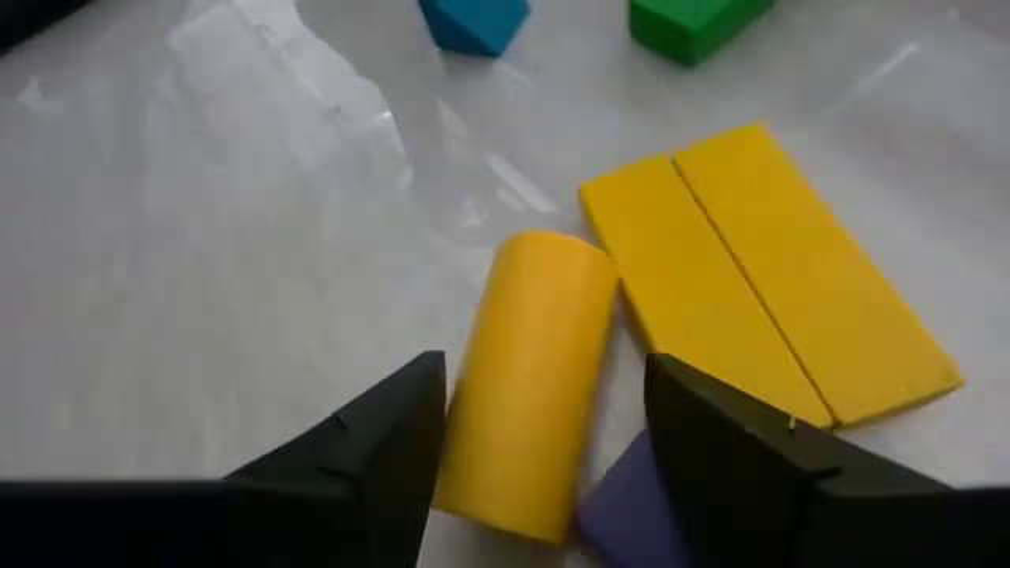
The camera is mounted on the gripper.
**Question:** Could you tell me whether the yellow cylinder would fit into a gap 2.7 inches wide? Answer in JSON.
**Answer:** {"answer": true}

**Question:** What's the distance from my viewpoint to the purple block, in inches? Answer in JSON.
**Answer:** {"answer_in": 3.7}

**Question:** The yellow cylinder — how long is it, in inches? Answer in JSON.
**Answer:** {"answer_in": 2.3}

